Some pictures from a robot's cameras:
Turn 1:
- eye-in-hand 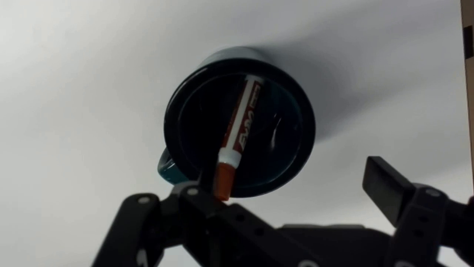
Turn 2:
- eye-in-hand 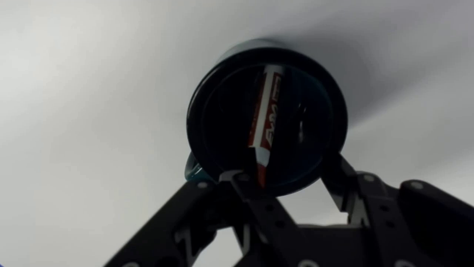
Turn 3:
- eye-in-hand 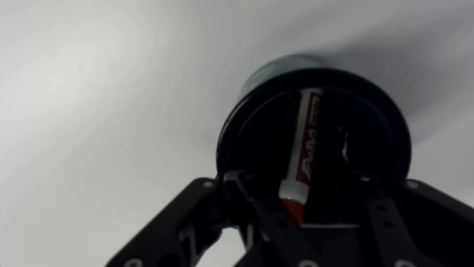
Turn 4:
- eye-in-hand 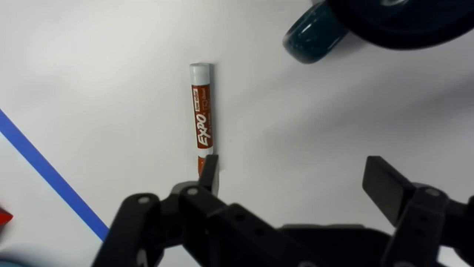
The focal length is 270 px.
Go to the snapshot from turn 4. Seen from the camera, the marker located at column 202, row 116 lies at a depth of 256mm.
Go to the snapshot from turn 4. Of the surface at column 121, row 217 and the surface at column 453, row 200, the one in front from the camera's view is the surface at column 121, row 217.
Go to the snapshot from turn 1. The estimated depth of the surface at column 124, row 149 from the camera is 290mm.
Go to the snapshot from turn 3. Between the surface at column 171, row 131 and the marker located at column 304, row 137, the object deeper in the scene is the surface at column 171, row 131.
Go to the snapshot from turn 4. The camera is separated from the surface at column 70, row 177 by 332mm.
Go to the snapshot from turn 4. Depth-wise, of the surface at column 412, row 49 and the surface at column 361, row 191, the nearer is the surface at column 412, row 49.
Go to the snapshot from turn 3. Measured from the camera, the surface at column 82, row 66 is 225mm away.
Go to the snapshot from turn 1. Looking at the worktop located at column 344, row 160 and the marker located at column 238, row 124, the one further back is the worktop.
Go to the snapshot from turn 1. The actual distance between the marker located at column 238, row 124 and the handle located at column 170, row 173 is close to 69mm.
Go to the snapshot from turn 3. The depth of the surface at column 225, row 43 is 212mm.
